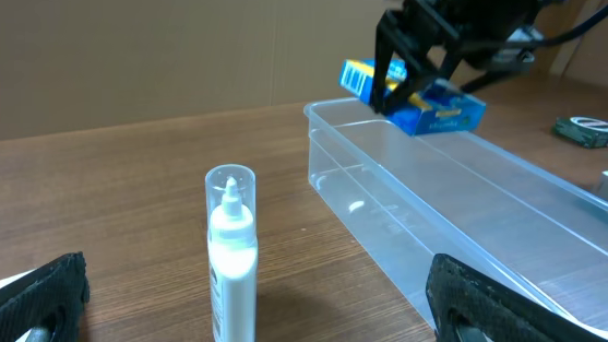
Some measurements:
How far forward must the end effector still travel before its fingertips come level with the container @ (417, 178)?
Still 29 cm.

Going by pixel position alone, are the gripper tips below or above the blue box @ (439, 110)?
In the 2D image, the gripper tips are below the blue box @ (439, 110).

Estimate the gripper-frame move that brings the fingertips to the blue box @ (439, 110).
Measured from the fingertips in the gripper's frame, the blue box @ (439, 110) lies 15 cm to the right, 3 cm down and 21 cm forward.

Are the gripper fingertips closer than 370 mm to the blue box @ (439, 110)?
Yes.

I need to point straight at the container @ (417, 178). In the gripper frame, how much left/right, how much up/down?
It's 19 cm to the right and 15 cm down.

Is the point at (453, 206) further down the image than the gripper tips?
No.

